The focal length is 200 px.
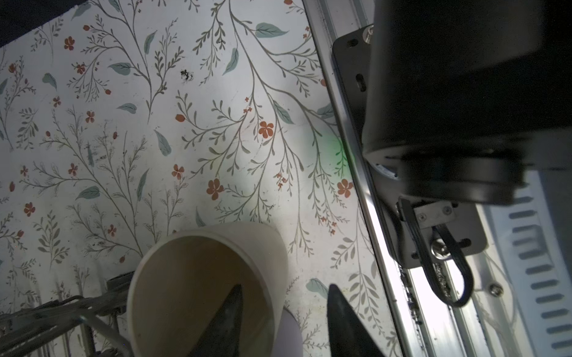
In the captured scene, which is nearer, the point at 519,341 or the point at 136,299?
the point at 136,299

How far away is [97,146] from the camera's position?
0.24m

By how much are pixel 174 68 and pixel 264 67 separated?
10.2 centimetres

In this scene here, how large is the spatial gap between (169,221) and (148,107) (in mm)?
121

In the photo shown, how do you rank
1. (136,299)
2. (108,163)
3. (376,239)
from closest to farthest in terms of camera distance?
(136,299), (376,239), (108,163)

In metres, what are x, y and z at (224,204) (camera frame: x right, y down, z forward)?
(-0.062, 0.025, 0.209)

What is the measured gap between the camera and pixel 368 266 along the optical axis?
0.607 ft

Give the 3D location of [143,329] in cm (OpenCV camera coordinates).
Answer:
(-7.4, 7.4, 10.6)

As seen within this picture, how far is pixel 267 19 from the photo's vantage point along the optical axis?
209mm

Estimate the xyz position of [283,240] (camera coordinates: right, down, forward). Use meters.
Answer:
(-0.002, 0.056, 0.198)

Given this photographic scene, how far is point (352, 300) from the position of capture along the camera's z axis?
0.610ft

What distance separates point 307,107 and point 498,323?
233mm

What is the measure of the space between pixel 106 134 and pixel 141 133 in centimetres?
4.8

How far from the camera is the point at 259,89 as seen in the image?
0.680ft

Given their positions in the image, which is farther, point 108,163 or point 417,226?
point 108,163

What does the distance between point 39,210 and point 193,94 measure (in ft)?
0.78

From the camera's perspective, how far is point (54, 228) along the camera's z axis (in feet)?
0.80

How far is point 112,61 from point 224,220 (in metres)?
0.22

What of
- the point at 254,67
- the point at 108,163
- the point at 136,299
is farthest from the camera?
the point at 108,163

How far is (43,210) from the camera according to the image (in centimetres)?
24.7

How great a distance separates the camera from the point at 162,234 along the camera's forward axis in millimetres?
220

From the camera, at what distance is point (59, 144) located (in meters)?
0.25

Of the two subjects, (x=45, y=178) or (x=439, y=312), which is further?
(x=45, y=178)
